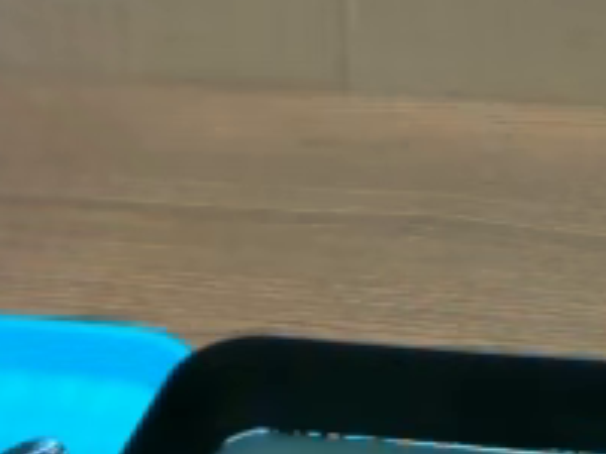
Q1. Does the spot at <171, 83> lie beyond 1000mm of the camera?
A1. No.

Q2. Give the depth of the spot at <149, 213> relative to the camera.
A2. Roughly 530mm.

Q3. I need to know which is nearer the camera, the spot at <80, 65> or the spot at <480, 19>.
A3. The spot at <480, 19>.

